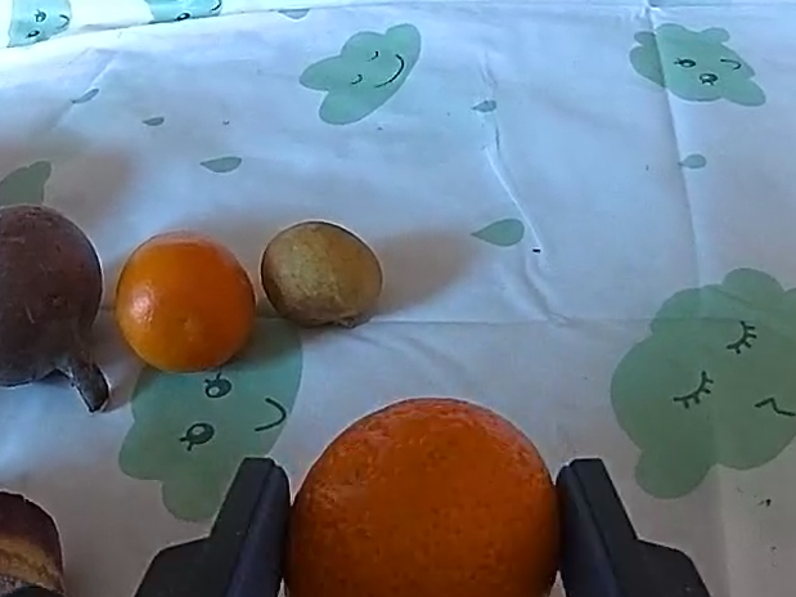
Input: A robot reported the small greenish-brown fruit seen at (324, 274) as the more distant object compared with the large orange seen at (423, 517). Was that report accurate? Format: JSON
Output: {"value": "yes"}
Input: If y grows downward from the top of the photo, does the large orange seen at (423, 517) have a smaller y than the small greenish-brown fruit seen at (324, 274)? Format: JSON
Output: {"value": "no"}
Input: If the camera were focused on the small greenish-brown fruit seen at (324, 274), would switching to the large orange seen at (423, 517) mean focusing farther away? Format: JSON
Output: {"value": "no"}
